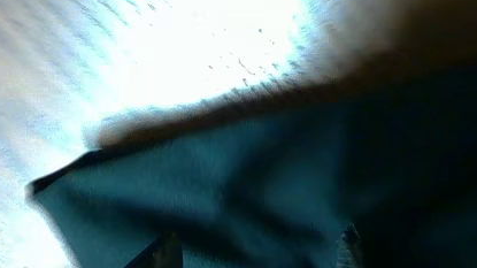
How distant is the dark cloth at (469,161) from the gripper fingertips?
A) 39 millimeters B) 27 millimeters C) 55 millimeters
C) 55 millimeters
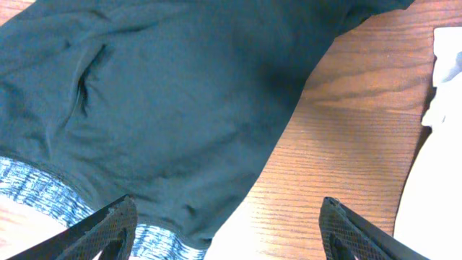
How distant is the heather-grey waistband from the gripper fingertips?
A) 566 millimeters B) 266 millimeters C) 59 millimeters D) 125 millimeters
B) 266 millimeters
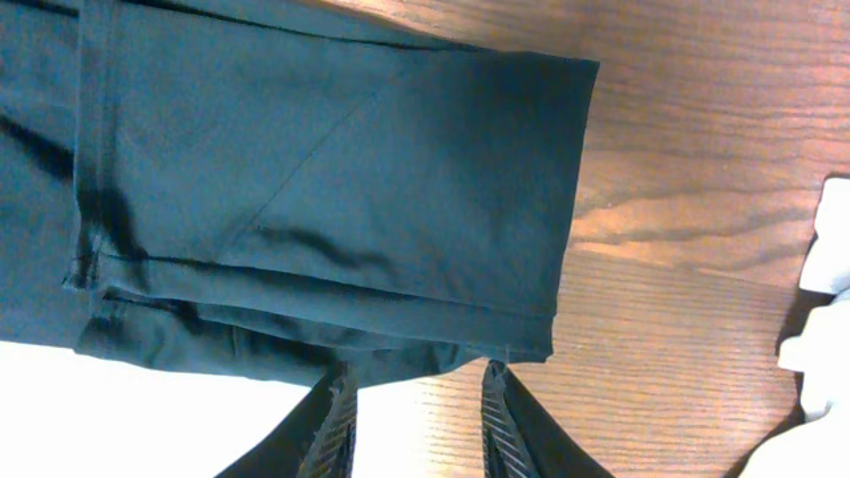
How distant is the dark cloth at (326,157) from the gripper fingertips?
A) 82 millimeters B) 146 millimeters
B) 146 millimeters
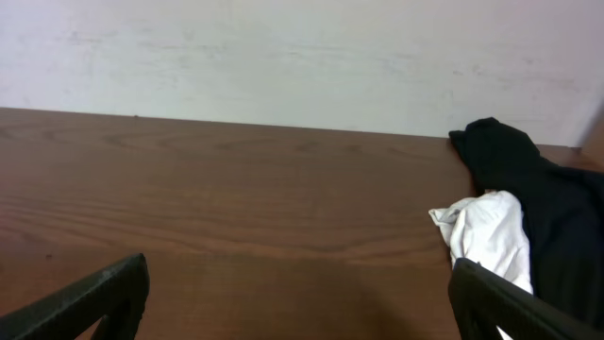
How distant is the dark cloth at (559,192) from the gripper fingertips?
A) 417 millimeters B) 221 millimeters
A) 417 millimeters
